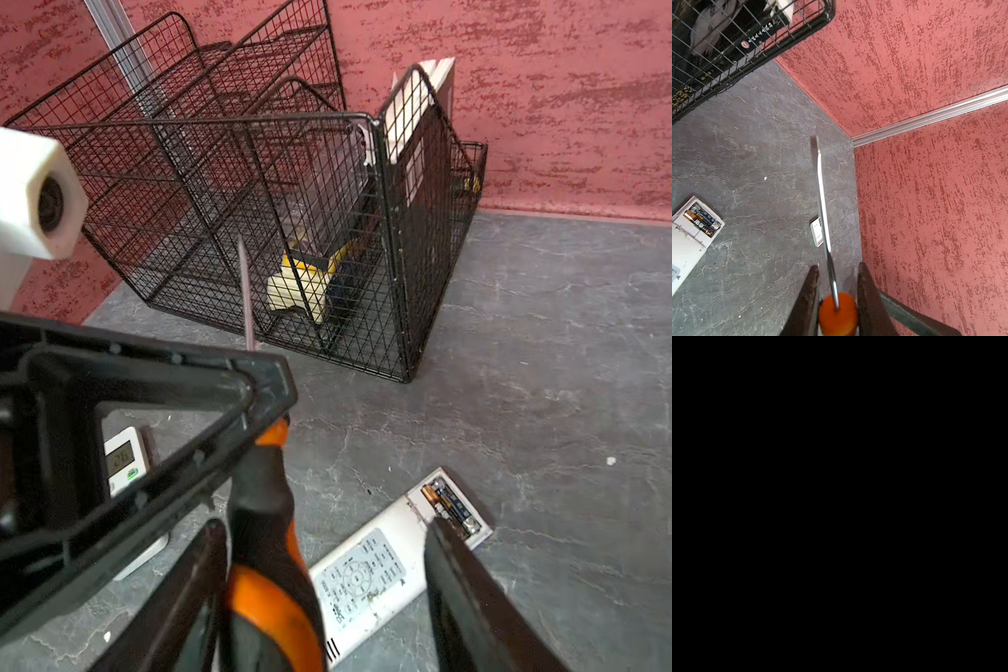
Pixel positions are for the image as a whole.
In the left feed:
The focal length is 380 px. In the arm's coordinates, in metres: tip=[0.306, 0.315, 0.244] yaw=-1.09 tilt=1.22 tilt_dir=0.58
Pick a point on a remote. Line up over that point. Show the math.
Remote: at (363, 577)
Going straight down, the gripper lands at: (405, 639)
Gap right in the picture ≈ -0.022 m
Gap up in the picture ≈ 0.033 m
Picture right, in the arm's axes = (cos(yaw), sin(yaw)) = (cos(-1.09), sin(-1.09)) = (0.462, -0.887)
Picture up, in the arm's axes = (-sin(yaw), cos(yaw)) = (0.887, 0.462)
Move = gap right × picture right + gap up × picture up = -0.022 × (0.462, -0.887) + 0.033 × (0.887, 0.462) = (0.019, 0.035) m
New position = tip + move = (0.306, 0.315) + (0.019, 0.035) = (0.325, 0.350) m
Length of the move = √(0.019² + 0.035²) = 0.040 m
Lined up before the move (within 0.02 m)? 0.040 ≥ 0.02, so no
